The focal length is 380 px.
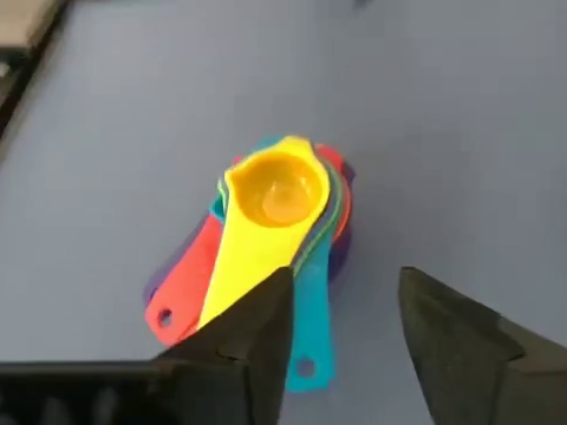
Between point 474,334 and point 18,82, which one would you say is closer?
point 474,334

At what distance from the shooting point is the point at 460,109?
0.313 meters

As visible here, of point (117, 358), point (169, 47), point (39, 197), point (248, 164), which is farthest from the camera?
point (169, 47)

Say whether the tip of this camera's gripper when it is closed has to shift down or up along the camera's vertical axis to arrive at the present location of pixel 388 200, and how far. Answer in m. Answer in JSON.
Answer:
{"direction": "up", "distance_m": 0.029}

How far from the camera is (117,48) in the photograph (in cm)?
46.6

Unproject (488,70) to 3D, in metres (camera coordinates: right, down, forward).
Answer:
(0.185, -0.128, 0.331)

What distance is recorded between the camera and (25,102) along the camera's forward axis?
17.69 inches

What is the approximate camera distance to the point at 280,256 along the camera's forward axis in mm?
190

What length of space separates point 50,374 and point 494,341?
6.2 centimetres

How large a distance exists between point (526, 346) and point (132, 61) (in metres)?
0.481

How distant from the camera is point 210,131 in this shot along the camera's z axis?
361mm

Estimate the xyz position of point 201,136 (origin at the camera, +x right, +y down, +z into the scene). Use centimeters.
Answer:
(-7.5, -7.0, 36.1)

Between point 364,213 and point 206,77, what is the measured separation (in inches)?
9.39

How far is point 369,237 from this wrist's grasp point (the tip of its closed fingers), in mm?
158

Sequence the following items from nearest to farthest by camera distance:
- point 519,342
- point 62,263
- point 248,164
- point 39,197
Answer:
point 519,342 < point 248,164 < point 62,263 < point 39,197

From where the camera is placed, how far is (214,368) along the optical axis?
4.7 cm

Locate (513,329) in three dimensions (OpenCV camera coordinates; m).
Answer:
(0.041, 0.021, 0.065)

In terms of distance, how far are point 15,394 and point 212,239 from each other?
0.596ft

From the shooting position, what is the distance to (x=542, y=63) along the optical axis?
321 millimetres

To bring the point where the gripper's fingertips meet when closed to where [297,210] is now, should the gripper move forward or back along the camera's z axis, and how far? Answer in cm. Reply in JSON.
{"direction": "forward", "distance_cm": 10.5}

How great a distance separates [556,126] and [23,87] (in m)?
0.547

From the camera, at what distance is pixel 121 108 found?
0.408 m

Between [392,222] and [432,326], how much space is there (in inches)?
7.47

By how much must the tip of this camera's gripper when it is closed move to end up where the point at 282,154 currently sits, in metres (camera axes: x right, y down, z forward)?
(-0.019, -0.053, 0.107)

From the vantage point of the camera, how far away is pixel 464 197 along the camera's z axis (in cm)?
26.2

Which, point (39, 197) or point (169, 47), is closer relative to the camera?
point (39, 197)

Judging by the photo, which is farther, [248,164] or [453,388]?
[248,164]
